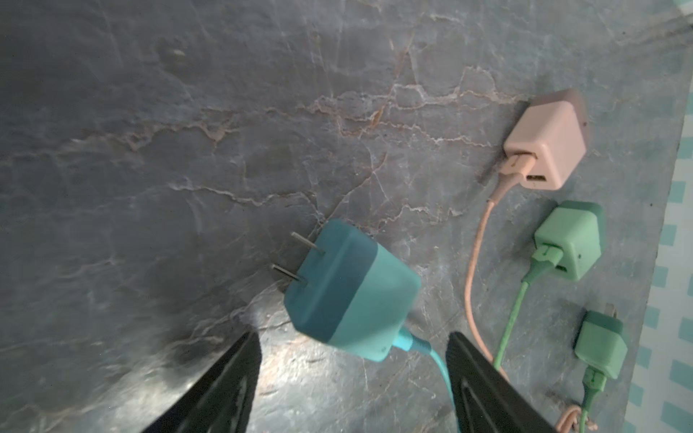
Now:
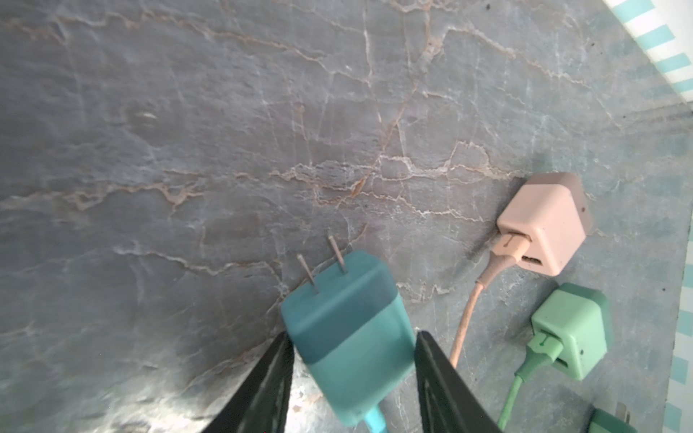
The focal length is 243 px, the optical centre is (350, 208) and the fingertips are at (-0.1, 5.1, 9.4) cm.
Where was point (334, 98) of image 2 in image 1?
[347, 26]
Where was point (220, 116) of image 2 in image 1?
[244, 50]
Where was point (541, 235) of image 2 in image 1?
[546, 150]
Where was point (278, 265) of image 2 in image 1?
[312, 195]
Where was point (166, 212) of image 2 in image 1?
[209, 149]
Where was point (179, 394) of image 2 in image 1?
[244, 309]
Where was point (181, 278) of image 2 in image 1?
[231, 210]
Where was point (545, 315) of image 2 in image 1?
[547, 230]
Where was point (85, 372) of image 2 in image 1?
[165, 294]
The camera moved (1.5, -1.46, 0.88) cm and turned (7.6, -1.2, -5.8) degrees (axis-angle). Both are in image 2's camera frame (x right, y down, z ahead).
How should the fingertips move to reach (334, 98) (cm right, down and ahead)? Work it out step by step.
In image 1: (347, 26)
Lens distortion: small
Corrected for the turn = (347, 26) rotated by (-7.6, 1.2, 5.8) degrees = (367, 73)
Parallax in x = 367 - 334 = 33 px
Pixels from centre = 367 - 350 = 17 px
Depth = (focal length × move right - pixels from centre × move ahead) / parallax = (243 × 1.5 - 17 × 0.88) / 33 = (364.5 - 14.96) / 33 = 349.54 / 33 = 10.6 cm
Right of the camera ≈ -0.7 cm
Down from the camera ≈ -4.5 cm
From the fingertips = (right, down, depth) - fingertips = (-0.7, -4.5, 10.6) - (-0.1, 5.1, 9.4) = (-0.6, -9.6, 1.2) cm
Would closing now pinch that exact spot? no
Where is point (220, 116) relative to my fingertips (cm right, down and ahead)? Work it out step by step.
In image 1: (244, 50)
Lens distortion: small
Corrected for the turn = (244, 50) rotated by (-7.6, 1.2, 5.8) degrees = (271, 85)
Parallax in x = 271 - 220 = 51 px
Pixels from centre = 271 - 350 = -79 px
Depth = (focal length × move right - pixels from centre × move ahead) / parallax = (243 × 1.5 - (-79) × 0.88) / 51 = (364.5 - (-69.52)) / 51 = 434.02 / 51 = 8.5 cm
Right of the camera ≈ -4.6 cm
Down from the camera ≈ -3.0 cm
From the fingertips = (right, down, depth) - fingertips = (-4.6, -3.0, 8.5) - (-0.1, 5.1, 9.4) = (-4.5, -8.1, -0.9) cm
Would closing now pinch that exact spot? no
